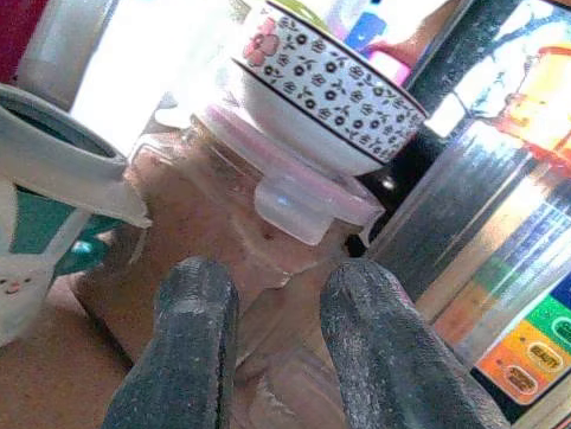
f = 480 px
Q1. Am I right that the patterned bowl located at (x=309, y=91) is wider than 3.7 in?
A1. No

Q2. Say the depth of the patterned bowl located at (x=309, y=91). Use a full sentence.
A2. The camera is separated from the patterned bowl located at (x=309, y=91) by 20.8 cm.

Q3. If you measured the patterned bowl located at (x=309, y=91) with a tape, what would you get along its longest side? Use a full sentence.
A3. The physical length of the patterned bowl located at (x=309, y=91) comes to roughly 9.2 cm.

